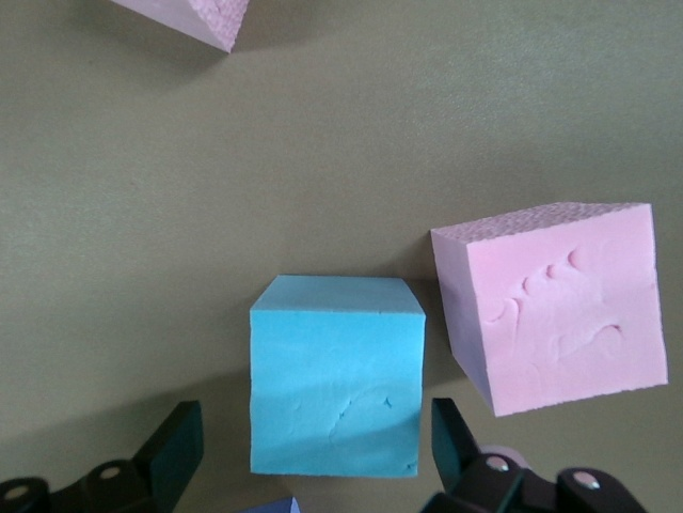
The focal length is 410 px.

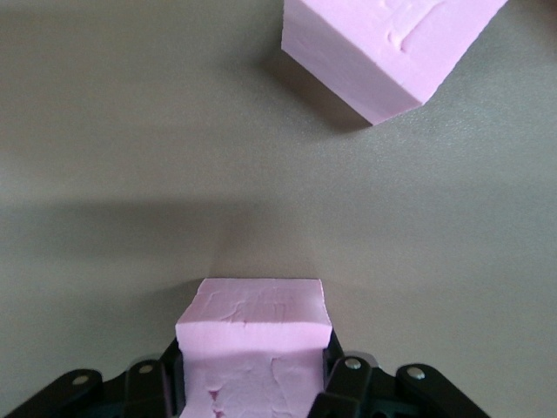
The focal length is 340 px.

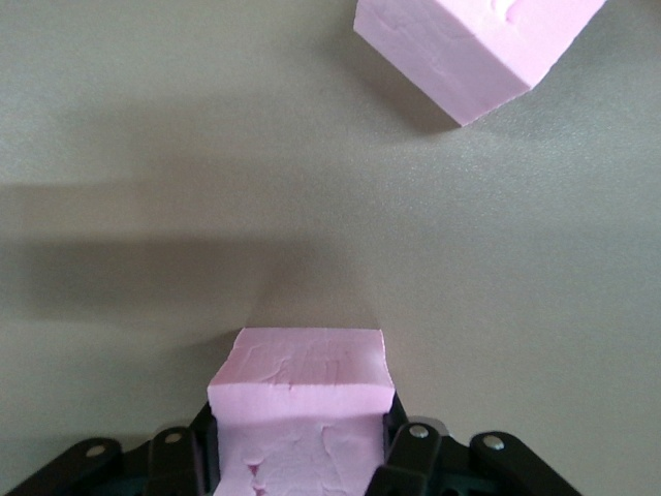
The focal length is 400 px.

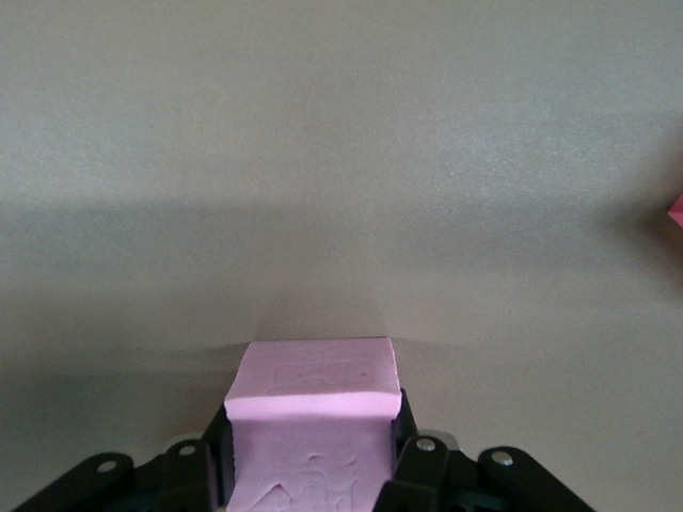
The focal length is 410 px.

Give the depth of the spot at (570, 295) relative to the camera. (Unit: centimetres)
18.6 cm
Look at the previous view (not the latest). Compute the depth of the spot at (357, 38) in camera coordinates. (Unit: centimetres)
16.6 cm
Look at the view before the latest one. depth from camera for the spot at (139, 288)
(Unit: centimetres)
17.8 cm
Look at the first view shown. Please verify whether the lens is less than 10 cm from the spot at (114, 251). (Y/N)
N
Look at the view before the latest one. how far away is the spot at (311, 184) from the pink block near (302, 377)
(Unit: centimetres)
8.3 cm
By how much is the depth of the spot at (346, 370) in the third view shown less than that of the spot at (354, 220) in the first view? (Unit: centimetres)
5.9 cm
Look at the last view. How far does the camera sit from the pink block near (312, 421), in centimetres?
12.9 cm
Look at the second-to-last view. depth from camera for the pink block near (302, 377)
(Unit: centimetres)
12.7 cm
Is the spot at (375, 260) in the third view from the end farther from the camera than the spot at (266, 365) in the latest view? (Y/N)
Y
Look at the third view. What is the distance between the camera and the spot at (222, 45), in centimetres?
16.7 cm
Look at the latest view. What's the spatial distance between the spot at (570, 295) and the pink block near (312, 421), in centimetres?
13.1 cm
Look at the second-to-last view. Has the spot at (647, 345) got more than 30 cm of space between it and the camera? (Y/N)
N
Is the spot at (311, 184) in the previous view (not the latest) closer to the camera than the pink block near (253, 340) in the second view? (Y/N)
N
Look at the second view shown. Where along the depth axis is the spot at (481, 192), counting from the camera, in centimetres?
18.1 cm
